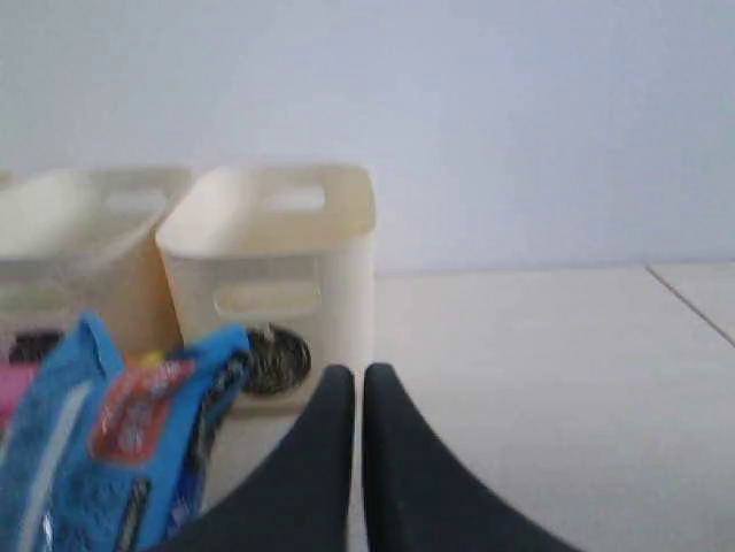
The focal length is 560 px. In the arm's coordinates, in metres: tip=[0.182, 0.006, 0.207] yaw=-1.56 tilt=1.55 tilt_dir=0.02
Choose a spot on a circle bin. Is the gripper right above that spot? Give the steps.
Circle bin: pixel (277, 265)
Where the gripper would land: below the picture
Gap right in the picture ≈ -0.071 m
Gap up in the picture ≈ 0.288 m
Picture right, in the arm's axes = (cos(yaw), sin(yaw)) = (cos(-1.56), sin(-1.56)) = (0.011, -1.000)
Picture up, in the arm's axes = (-sin(yaw), cos(yaw)) = (1.000, 0.011)
Move = gap right · picture right + gap up · picture up = -0.071 · (0.011, -1.000) + 0.288 · (1.000, 0.011) = (0.287, 0.074) m
New position = tip + move = (0.182, 0.006) + (0.287, 0.074) = (0.469, 0.080) m
Distance to move = √(0.287² + 0.074²) = 0.296 m
Lined up (within 0.02 m)? 0.296 ≥ 0.02, so no
